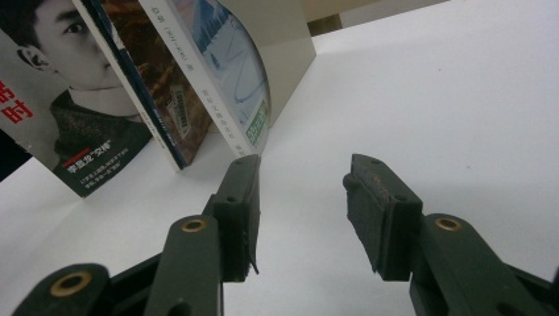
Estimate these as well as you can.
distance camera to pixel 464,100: 0.192 meters
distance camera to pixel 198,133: 0.285 meters
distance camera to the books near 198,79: 0.186 meters
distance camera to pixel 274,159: 0.226 meters
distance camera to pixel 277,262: 0.159 meters
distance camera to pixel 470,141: 0.167 meters
